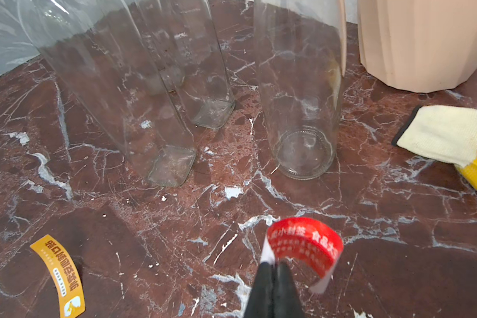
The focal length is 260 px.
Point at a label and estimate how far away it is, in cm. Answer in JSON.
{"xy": [57, 258], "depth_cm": 24.8}
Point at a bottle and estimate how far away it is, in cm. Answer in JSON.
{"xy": [75, 16], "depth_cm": 17.1}
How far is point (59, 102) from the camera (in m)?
0.427
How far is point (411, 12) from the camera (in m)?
0.271
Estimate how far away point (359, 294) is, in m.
0.215
